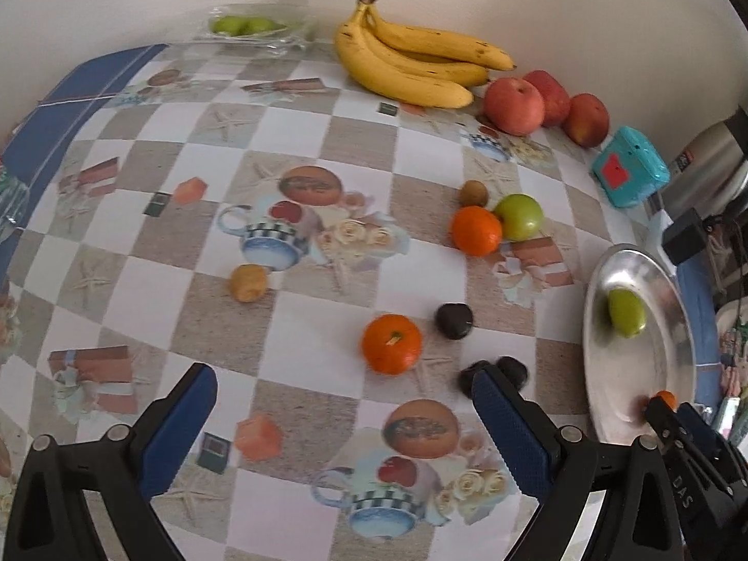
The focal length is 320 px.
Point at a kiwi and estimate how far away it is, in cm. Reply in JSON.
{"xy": [248, 284], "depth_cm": 19.1}
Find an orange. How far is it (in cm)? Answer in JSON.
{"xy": [392, 343], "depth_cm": 17.4}
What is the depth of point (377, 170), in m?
0.260
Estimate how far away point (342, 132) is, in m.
0.275
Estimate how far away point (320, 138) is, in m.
0.270
